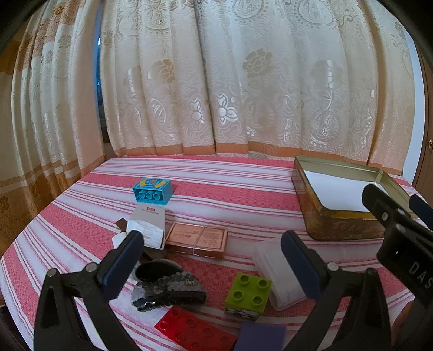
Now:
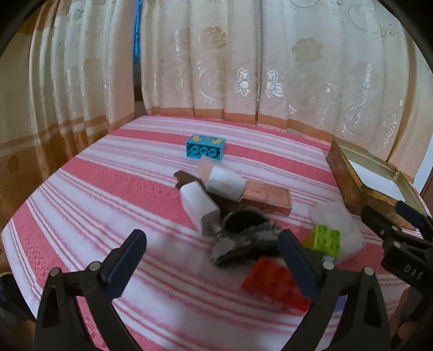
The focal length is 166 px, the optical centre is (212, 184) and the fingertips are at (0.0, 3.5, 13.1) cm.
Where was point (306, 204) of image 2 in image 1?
[251, 241]
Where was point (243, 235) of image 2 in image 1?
[154, 285]
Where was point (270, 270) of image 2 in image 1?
[179, 319]
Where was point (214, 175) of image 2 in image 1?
[130, 228]
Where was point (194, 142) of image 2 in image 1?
[140, 188]
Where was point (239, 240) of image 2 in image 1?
[149, 289]
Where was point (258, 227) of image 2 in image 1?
[170, 277]
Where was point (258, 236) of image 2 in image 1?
[169, 286]
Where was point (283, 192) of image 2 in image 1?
[218, 233]
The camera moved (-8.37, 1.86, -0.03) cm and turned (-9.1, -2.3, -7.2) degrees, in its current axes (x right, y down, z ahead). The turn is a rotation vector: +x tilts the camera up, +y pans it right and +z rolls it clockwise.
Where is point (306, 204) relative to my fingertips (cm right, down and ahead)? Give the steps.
Same point in image 1: (251, 241)
Lens distortion: too large to triangulate
Depth ≈ 20.8 cm
Right of the camera ≈ 13.5 cm
Down from the camera ≈ 2.8 cm
From the fingertips = (right, down, depth) − fingertips = (13.5, 2.8, 20.8) − (0.0, 3.5, 13.1) = (13.5, -0.7, 7.7) cm
Between the fingers? no
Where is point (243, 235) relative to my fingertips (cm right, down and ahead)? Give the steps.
Same point in image 1: (154, 285)
Lens distortion: too large to triangulate
Depth ≈ 14.0 cm
Right of the camera ≈ 2.8 cm
Down from the camera ≈ 4.5 cm
From the fingertips = (right, down, depth) − fingertips = (2.8, 4.5, 14.0) − (0.0, 3.5, 13.1) = (2.8, 1.0, 0.9) cm
Between the fingers? maybe
